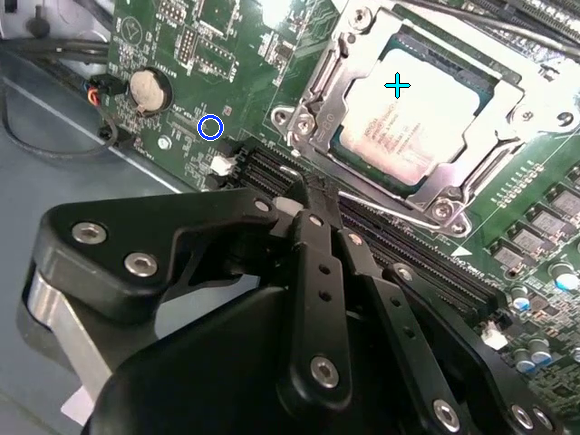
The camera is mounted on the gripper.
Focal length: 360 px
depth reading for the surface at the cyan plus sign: 13.5 cm.
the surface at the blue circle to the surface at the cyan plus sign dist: 9.2 cm.
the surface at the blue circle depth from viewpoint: 18.0 cm.
